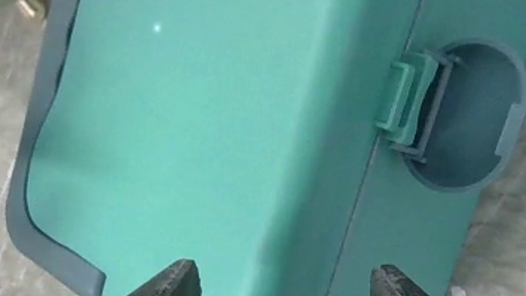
Could a parallel gripper set to 2 centimetres close around the grey-blue oval latch at (455, 104)? Reply YES or NO.
Answer: NO
